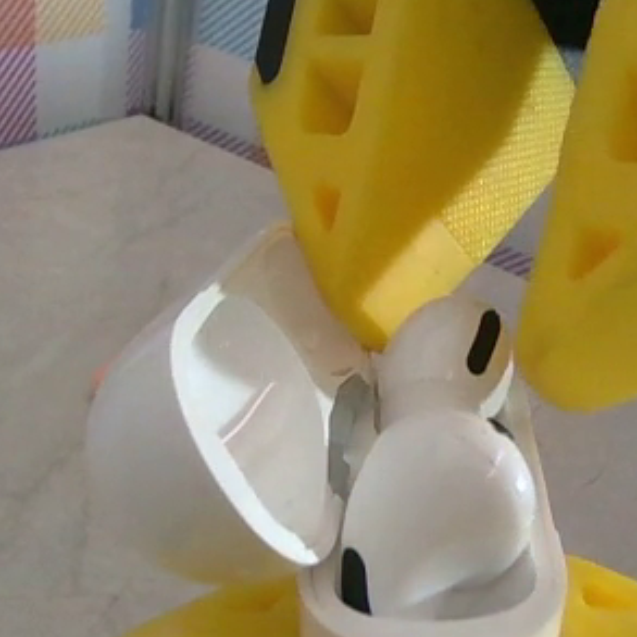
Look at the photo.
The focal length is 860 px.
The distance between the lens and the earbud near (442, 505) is 6.1 cm.
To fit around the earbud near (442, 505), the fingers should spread 1.4 cm.
